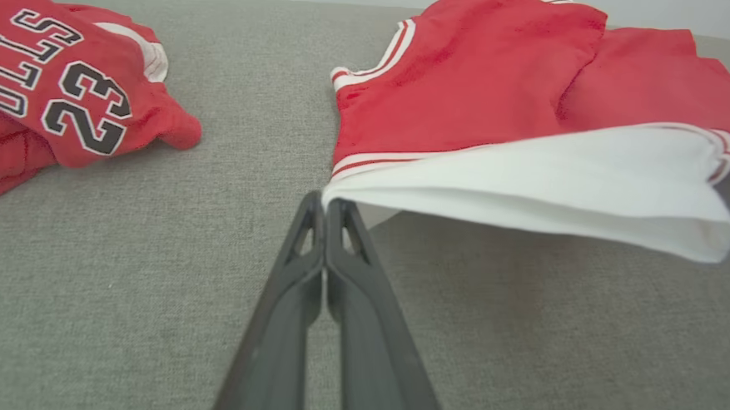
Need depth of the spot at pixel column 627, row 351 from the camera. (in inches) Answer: The camera is 7.6 in from the spot at pixel column 627, row 351.
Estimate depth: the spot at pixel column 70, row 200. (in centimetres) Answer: The spot at pixel column 70, row 200 sits about 17.5 cm away.
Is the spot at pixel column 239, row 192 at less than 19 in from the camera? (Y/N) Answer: Y
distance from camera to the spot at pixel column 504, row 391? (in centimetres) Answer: I'd estimate 17.1 cm.
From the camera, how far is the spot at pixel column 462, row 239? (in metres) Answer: The spot at pixel column 462, row 239 sits about 0.204 m away.
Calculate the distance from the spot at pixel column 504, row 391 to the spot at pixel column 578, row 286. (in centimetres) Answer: roughly 6.6 cm
